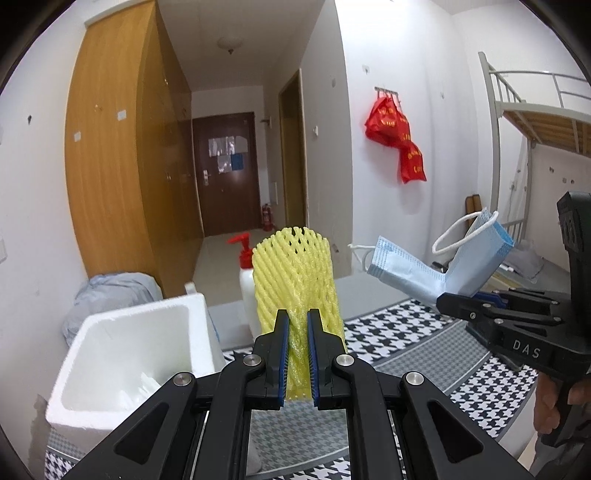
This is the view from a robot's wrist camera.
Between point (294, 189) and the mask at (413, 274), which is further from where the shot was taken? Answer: Point (294, 189)
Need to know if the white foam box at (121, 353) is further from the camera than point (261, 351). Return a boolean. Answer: True
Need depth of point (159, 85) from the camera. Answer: Around 117.6 centimeters
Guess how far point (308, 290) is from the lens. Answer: Around 14.0 centimeters
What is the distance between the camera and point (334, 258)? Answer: Around 176.7 centimeters
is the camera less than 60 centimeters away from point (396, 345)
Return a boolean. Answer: True
